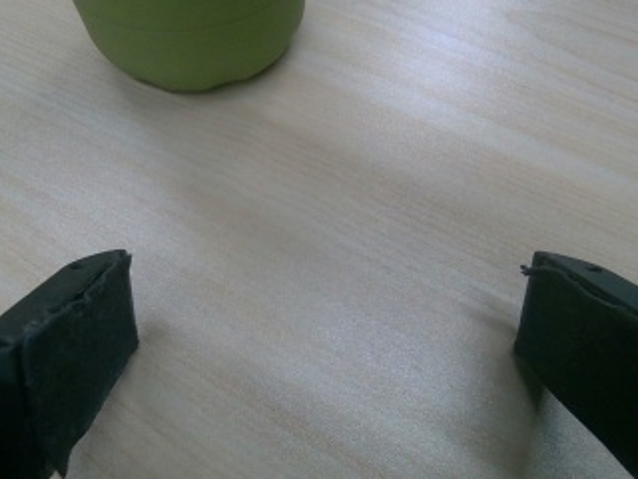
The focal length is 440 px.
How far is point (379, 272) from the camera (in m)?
0.11
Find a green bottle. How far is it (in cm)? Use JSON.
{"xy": [192, 44], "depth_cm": 11.7}
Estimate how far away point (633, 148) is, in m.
0.13
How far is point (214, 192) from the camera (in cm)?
12.1
